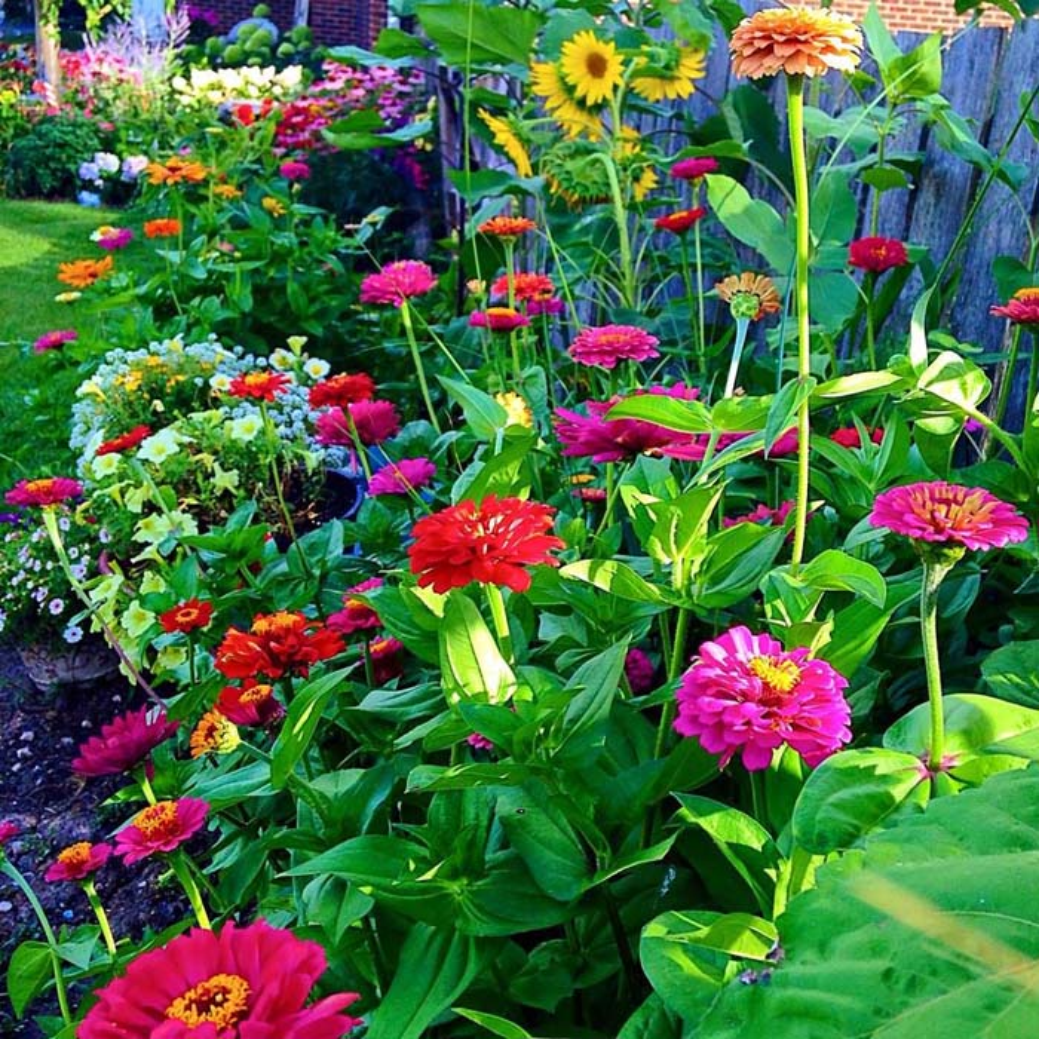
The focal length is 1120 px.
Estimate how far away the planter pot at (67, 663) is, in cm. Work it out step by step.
Opposite edges: (24, 670), (116, 657)
True span ≈ 20.0 cm
Span in pixels = √((116 - 24)² + (670 - 657)²) = 93 px
Depth = focal length · true span / span in pixels = 1120 · 20.0 / 93 = 240.9 cm
